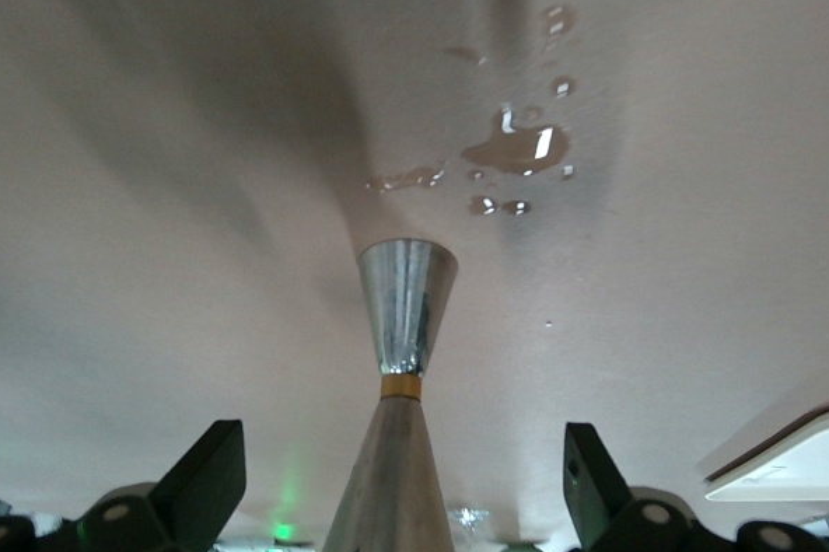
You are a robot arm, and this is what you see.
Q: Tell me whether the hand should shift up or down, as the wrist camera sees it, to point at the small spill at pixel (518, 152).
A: Up.
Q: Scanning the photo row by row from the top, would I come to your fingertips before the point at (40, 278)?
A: No.
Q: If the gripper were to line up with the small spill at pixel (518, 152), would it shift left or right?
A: Right.
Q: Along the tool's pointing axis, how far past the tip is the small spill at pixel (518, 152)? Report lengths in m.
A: 0.009 metres.
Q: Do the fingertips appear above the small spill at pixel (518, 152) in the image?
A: No.
